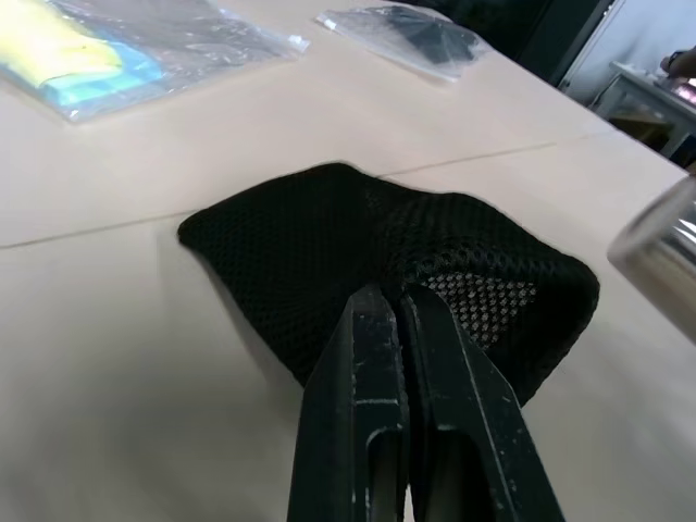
Can you tell how far pixel (x=2, y=273) is from the camera?
154mm.
How do pixel (x=45, y=250) and pixel (x=488, y=367) compare, which is closer to the camera?
Pixel (x=488, y=367) is the nearer one.
What distance separates pixel (x=117, y=216) from the camera?
Its depth is about 192mm.
is pixel (x=484, y=343) closer than 200mm to the camera
Write 1 for yes and 0 for no.
1
From where the camera sits, does pixel (x=35, y=20) lie nearer than pixel (x=426, y=382)? Write 1 for yes and 0 for no.
0
Estimate the real-world distance between pixel (x=45, y=250) and pixel (x=488, y=367).
174mm or so.
How far is pixel (x=484, y=343) located from pixel (x=2, y=273)?
168mm
What is the true 3D distance from pixel (x=117, y=216) to pixel (x=35, y=20)?
Approximately 174mm.
